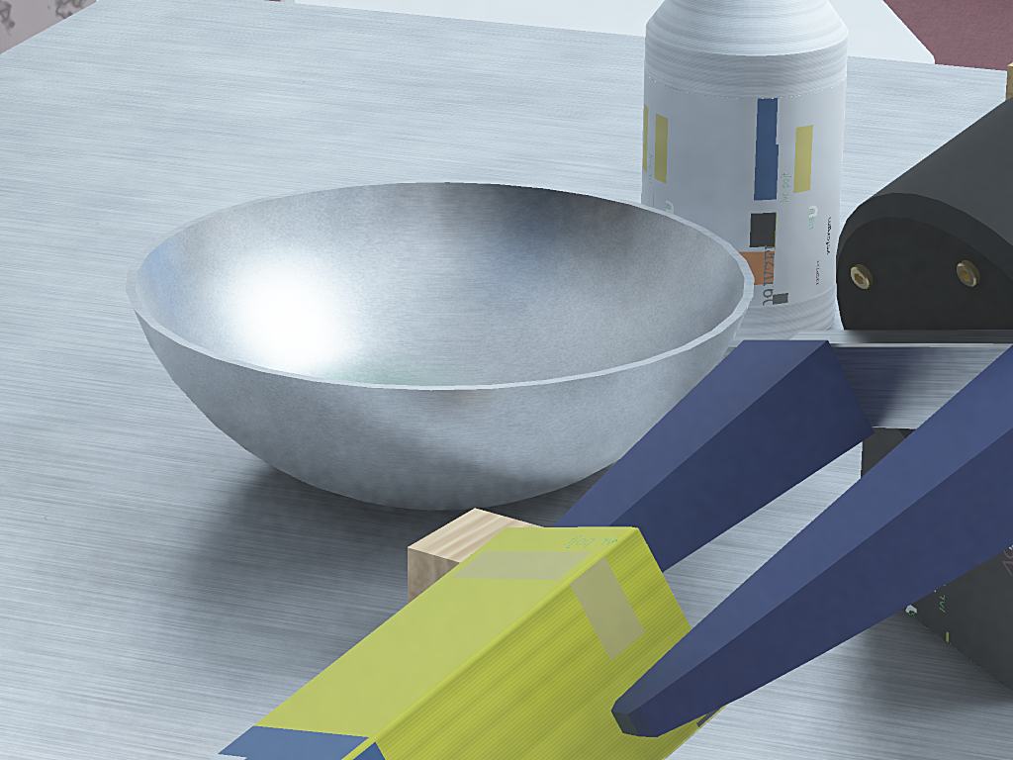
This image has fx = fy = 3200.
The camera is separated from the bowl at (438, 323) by 105 cm.
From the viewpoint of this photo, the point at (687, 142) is 107 cm away.
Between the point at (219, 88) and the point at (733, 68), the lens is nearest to the point at (733, 68).
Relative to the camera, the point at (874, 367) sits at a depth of 63 cm.
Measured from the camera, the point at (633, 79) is 139 cm away.
